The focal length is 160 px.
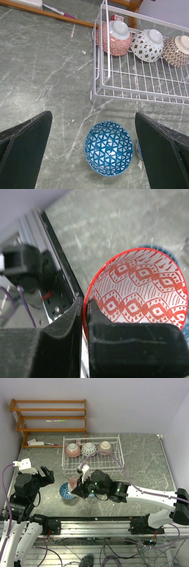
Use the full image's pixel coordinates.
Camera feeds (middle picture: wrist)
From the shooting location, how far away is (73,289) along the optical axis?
40.7 centimetres

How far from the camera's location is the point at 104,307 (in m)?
0.17

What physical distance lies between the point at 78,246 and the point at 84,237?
0.103 feet

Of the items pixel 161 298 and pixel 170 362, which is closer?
pixel 170 362

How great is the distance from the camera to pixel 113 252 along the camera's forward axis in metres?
0.39

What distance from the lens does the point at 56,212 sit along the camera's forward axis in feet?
1.64

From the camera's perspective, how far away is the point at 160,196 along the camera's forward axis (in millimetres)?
388

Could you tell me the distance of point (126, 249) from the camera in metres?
0.38

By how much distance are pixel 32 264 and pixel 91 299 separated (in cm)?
21.1

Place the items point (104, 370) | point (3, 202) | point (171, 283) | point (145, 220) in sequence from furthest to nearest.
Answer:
point (3, 202)
point (145, 220)
point (171, 283)
point (104, 370)

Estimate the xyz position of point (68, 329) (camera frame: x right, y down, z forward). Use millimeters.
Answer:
(-13, 22, 75)

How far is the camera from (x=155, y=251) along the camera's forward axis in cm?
16.2

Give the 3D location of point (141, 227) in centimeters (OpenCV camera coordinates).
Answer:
(11.8, -14.0, 38.4)

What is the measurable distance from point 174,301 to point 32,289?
28.9cm

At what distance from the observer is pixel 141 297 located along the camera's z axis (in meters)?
0.19

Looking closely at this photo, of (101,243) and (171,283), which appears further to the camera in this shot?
(101,243)

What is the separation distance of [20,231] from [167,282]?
52.2cm
